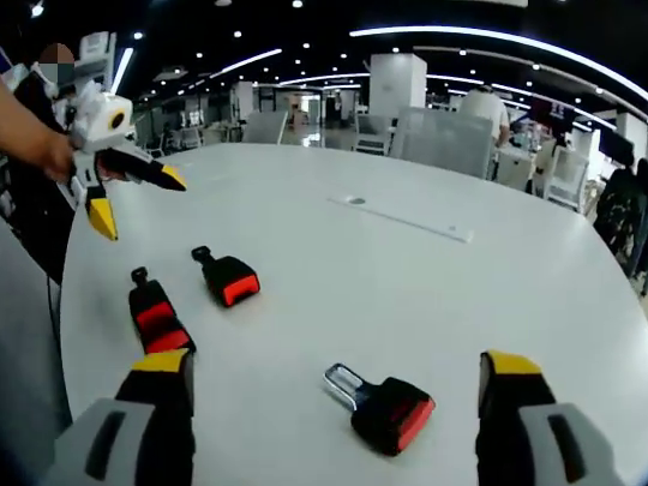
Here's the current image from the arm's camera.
Query: Could you work out the distance between the point at <541, 249> and the point at <372, 31>?
[1] 207.3 inches
[2] 414.7 inches
Result: [1]
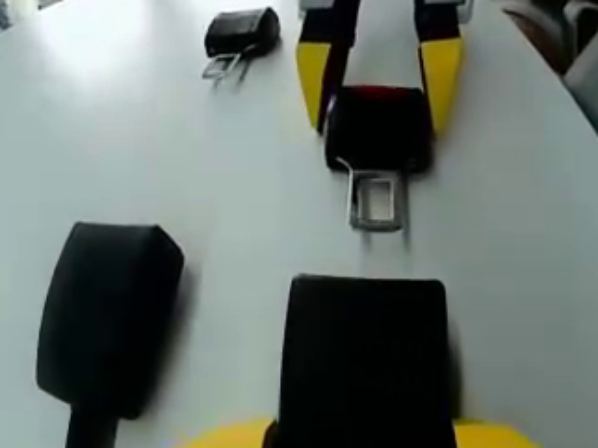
Query: Could you work out the distance between the point at <212, 294> and the point at <162, 432>?
[1] 1.2 inches
[2] 0.3 inches
[3] 0.6 inches
[4] 2.4 inches
Result: [4]
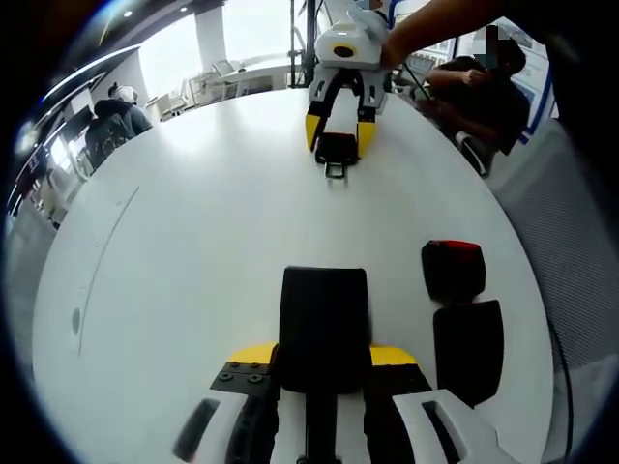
Query: Could you work out the distance between the point at <362, 212> and the point at <233, 341>?
[1] 9.4 inches
[2] 6.2 inches
Result: [2]
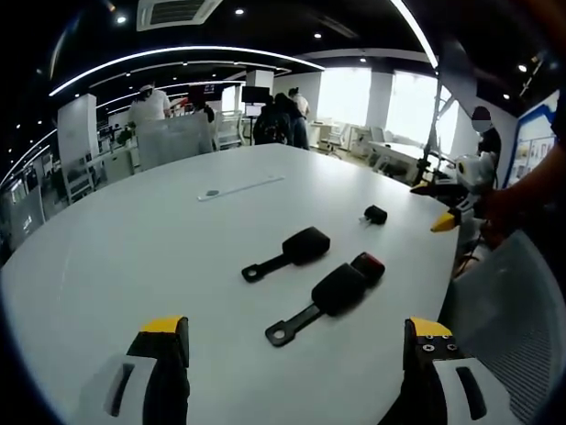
Query: Could you work out the distance between the point at <279, 84> and the point at <369, 249>?
[1] 271.7 inches
[2] 170.1 inches
Result: [1]
